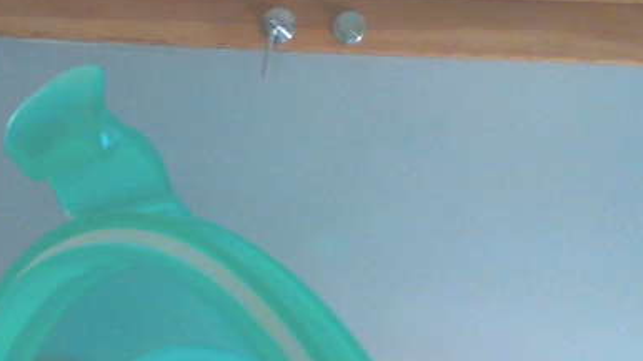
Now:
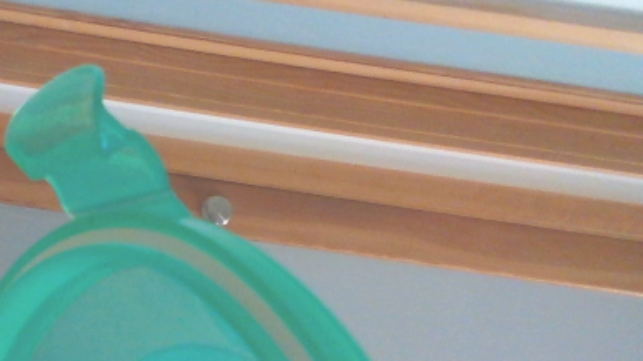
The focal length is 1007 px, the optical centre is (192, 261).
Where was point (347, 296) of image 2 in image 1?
[495, 105]
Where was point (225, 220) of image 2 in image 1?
[358, 37]
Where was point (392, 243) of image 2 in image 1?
[543, 42]
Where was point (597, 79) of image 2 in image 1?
out of view
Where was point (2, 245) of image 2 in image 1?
[137, 85]
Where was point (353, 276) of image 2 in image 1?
[501, 83]
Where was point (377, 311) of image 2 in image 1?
[529, 118]
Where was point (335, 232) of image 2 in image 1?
[479, 36]
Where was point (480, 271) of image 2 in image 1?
out of view
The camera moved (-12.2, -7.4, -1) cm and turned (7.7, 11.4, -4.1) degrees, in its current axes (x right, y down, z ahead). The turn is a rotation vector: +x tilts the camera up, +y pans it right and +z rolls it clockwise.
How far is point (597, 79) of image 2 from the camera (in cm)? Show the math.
Same point in image 1: out of view, so can't triangulate
Estimated depth: about 168.5 cm
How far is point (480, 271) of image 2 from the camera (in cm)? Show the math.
Same point in image 1: out of view, so can't triangulate
Estimated depth: about 202.8 cm
